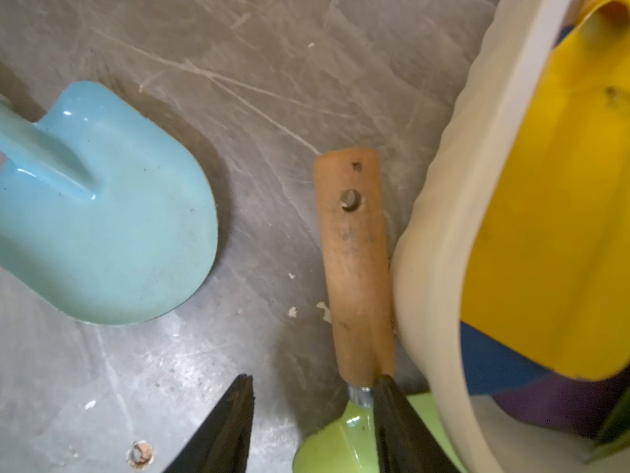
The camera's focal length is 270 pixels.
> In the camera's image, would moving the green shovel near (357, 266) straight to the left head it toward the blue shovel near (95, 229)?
Yes.
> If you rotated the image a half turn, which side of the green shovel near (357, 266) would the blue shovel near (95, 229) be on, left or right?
Right.
